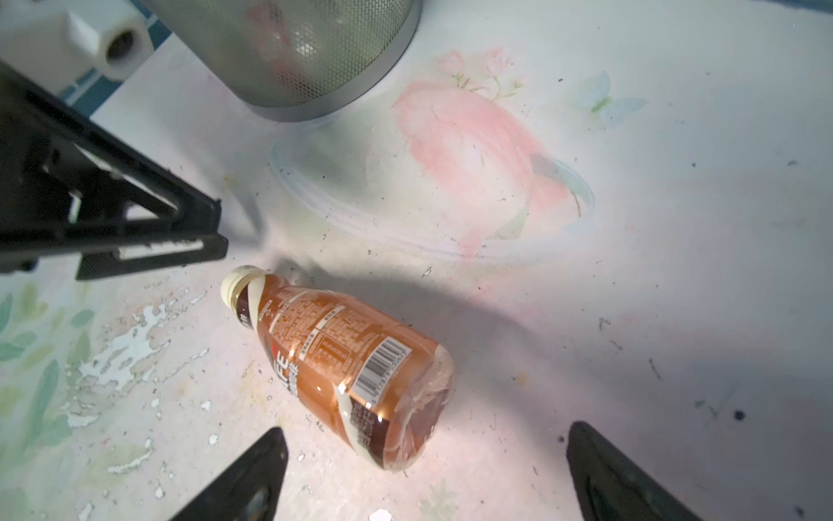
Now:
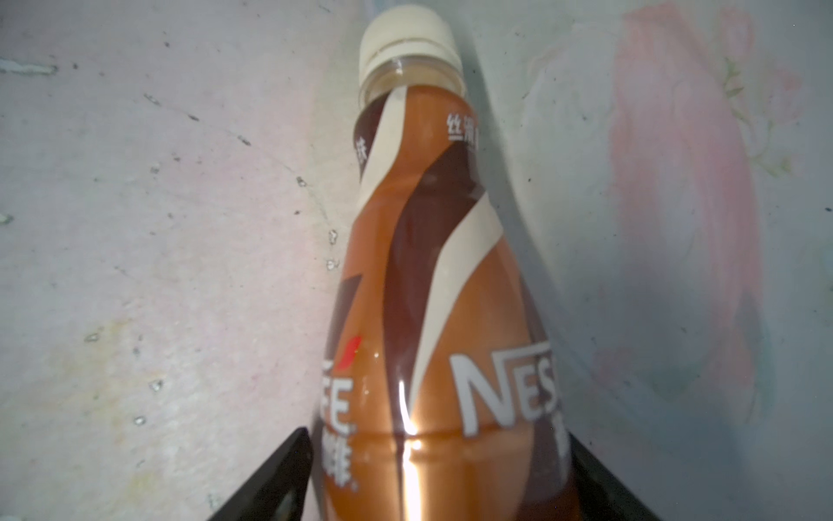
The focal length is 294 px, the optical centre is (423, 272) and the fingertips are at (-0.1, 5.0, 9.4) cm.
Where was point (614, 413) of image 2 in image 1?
[485, 265]
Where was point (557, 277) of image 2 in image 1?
[416, 226]
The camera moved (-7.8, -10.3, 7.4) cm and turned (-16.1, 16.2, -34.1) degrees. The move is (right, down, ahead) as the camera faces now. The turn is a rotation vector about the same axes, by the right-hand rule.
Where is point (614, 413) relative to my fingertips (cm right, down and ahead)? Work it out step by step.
In image 1: (485, 265)
Lens distortion: small
With the camera's turn undone = (485, 265) rotated by (16.1, -16.2, 34.1) degrees = (424, 198)
Parallax in y = 198 − 413 = -215 px
Pixels from centre = 198 − 272 = -74 px
Depth = (focal length × move down − pixels from centre × move ahead) ÷ parallax = (294 × (-10.3) − (-74) × 7.4) ÷ (-215) = (-3028.2 − (-547.6)) ÷ (-215) = -2480.6 ÷ (-215) = 11.5 cm
Right of the camera ≈ 7.5 cm
Down from the camera ≈ 5.1 cm
From the fingertips = (right, down, depth) − fingertips = (7.5, 5.1, 11.5) − (-0.1, 5.0, 9.4) = (7.6, 0.1, 2.1) cm
Would closing now pinch that exact spot? no
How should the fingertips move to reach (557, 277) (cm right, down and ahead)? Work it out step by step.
In image 1: (416, 226)
Lens distortion: small
With the camera's turn undone = (416, 226) rotated by (16.1, -16.2, 34.1) degrees = (388, 115)
Parallax in x = 388 − 557 = -169 px
Pixels from centre = 388 − 423 = -35 px
Depth = (focal length × move right − pixels from centre × move ahead) ÷ parallax = (294 × (-7.8) − (-35) × 7.4) ÷ (-169) = (-2293.2 − (-259)) ÷ (-169) = -2034.2 ÷ (-169) = 12.0 cm
Right of the camera = (x − centre x) × depth ÷ focal length = (557 − 423) × 12.0 ÷ 294 = 5.5 cm
Down from the camera = (y − centre y) × depth ÷ focal length = (277 − 272) × 12.0 ÷ 294 = 0.2 cm
From the fingertips = (right, down, depth) − fingertips = (5.5, 0.2, 12.0) − (-0.1, 5.0, 9.4) = (5.6, -4.8, 2.6) cm
Would closing now pinch that exact spot? no
